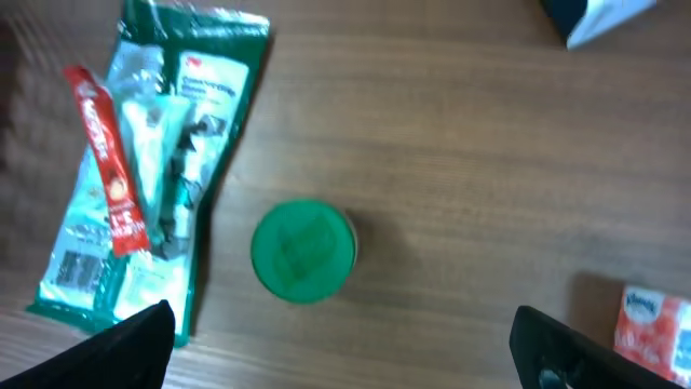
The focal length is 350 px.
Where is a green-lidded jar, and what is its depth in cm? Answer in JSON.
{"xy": [305, 251], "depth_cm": 21.8}
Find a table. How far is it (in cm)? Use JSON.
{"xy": [487, 162], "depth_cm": 29.5}
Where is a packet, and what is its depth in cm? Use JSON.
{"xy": [151, 162], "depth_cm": 27.8}
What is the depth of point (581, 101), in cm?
29.2
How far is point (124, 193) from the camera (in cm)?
26.7
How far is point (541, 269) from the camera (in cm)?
28.7
